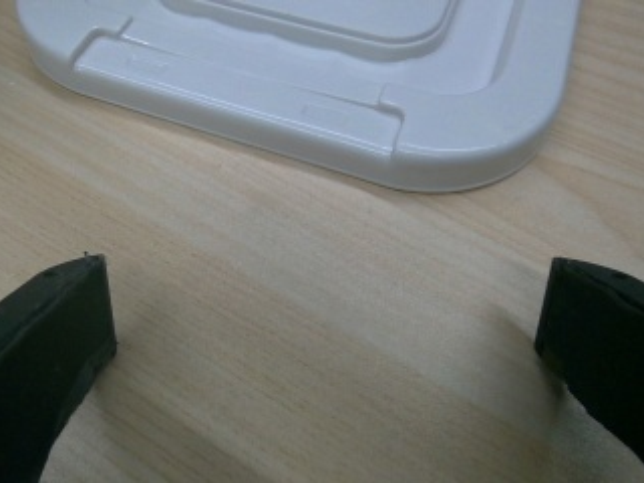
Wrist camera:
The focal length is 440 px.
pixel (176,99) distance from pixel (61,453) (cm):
8.8
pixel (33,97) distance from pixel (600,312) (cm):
15.1
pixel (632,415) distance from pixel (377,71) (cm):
10.1
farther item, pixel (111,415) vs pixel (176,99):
pixel (176,99)
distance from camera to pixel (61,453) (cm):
8.2
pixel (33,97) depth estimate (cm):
12.4
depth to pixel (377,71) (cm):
12.9
